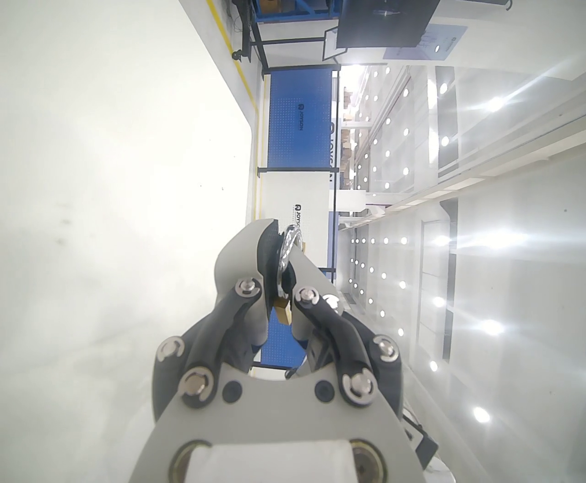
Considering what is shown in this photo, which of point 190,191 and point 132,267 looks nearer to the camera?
point 132,267

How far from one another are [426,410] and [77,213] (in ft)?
19.415

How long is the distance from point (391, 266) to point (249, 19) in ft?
19.094

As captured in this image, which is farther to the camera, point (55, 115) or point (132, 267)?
point (132, 267)

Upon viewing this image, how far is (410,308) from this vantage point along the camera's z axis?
5.075 m

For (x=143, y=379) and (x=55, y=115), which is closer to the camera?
(x=55, y=115)

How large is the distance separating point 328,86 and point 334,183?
1.478 meters

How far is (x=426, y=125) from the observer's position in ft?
13.617

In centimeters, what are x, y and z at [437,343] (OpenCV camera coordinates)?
(302.6, 201.8, 418.2)

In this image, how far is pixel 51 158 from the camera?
164 millimetres

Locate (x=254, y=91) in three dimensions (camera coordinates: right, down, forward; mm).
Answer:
(-416, -2082, 2978)

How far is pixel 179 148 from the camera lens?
0.335 meters

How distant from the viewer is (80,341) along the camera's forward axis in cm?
19.9

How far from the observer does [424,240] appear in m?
4.731

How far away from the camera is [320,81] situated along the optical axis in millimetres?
3218

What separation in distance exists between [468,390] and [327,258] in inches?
128.43

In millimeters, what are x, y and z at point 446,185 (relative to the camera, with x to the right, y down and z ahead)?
(2749, -953, 3608)

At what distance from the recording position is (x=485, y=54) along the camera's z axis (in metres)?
2.411

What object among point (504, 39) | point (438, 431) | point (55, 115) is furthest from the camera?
point (438, 431)

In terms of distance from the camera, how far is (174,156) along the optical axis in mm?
323

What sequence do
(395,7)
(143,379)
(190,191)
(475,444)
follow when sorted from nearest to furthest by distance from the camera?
(143,379)
(190,191)
(395,7)
(475,444)

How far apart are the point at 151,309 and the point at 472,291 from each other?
467.1 cm

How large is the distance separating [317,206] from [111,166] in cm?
315.6
